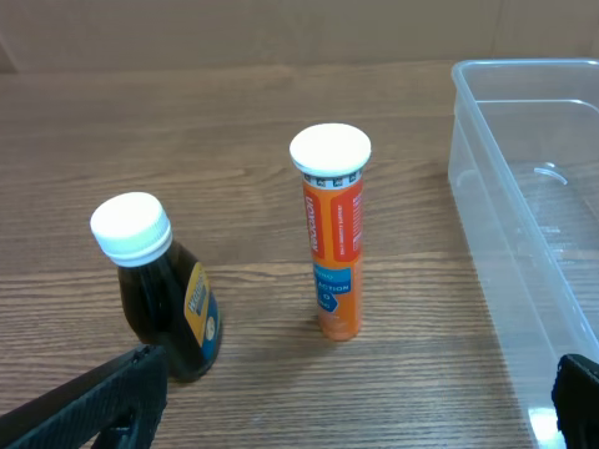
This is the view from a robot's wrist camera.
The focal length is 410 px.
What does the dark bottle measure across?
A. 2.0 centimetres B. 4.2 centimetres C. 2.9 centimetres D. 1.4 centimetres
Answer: B
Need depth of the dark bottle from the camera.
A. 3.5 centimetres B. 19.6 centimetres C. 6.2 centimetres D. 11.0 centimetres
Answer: B
